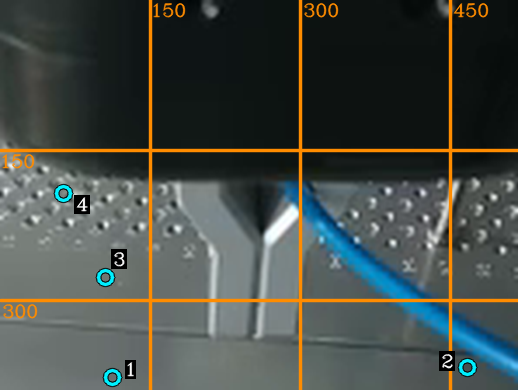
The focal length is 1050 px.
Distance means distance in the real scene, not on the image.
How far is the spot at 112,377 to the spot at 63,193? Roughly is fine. 130 millimeters
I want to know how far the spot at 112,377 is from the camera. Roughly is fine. 513 millimeters
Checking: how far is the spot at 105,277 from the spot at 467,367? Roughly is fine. 192 millimeters
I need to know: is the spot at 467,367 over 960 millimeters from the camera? Nope
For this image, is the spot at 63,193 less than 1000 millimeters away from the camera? Yep
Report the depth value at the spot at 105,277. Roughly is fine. 558 millimeters
